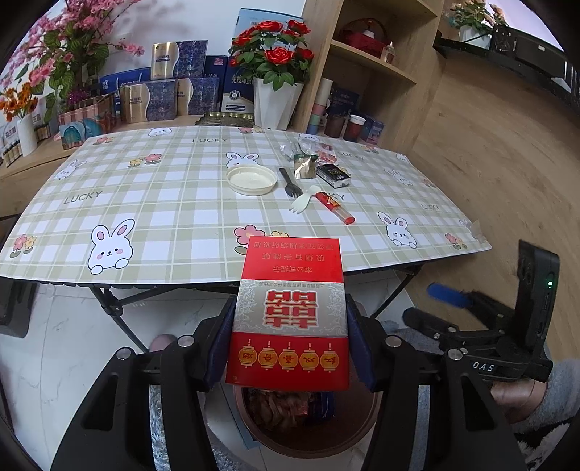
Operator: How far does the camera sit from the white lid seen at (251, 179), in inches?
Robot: The estimated depth of the white lid seen at (251, 179) from the camera is 15.6 inches.
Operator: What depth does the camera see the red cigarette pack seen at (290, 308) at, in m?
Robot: The red cigarette pack seen at (290, 308) appears at a camera distance of 0.107 meters.
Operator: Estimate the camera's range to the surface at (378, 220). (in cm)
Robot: In camera coordinates, the surface at (378, 220) has a depth of 39.9 centimeters.
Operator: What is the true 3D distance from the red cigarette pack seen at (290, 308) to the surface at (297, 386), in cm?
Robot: As the crow flies, the red cigarette pack seen at (290, 308) to the surface at (297, 386) is 3.9 centimeters.
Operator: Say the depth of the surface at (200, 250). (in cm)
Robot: In camera coordinates, the surface at (200, 250) has a depth of 26.0 centimeters.
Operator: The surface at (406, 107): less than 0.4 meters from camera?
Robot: nope
